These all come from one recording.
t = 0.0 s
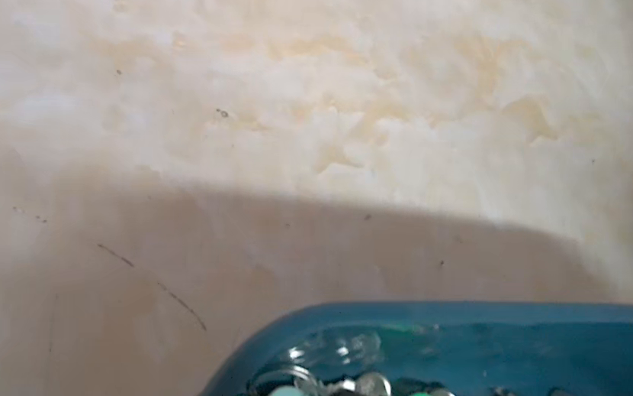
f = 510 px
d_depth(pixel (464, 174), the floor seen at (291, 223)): 64 mm.
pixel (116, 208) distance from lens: 177 mm.
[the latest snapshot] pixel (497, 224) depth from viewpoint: 277 mm.
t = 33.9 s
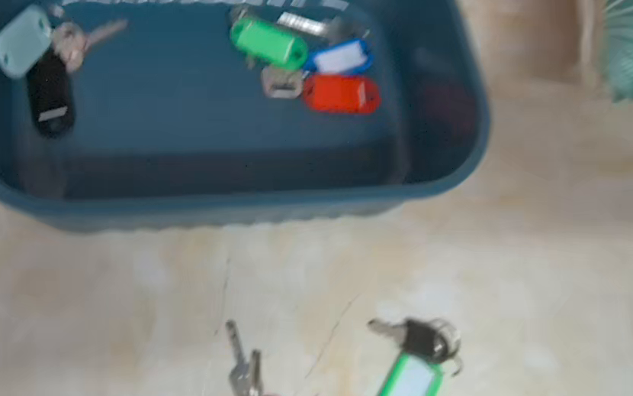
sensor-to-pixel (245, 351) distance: 255 mm.
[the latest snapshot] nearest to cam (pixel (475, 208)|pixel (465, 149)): Pixel (465, 149).
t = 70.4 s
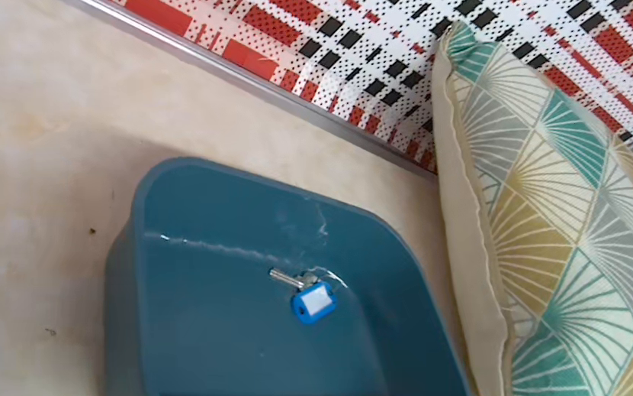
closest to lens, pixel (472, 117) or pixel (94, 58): Pixel (94, 58).
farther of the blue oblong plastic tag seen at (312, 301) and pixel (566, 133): Pixel (566, 133).
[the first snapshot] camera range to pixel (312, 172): 227 mm.
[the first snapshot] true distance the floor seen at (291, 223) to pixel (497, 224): 118 mm.
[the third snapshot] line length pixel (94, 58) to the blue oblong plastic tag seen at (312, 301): 244 mm.
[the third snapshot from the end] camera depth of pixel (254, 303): 194 mm.
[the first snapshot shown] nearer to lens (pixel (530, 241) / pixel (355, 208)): Pixel (355, 208).
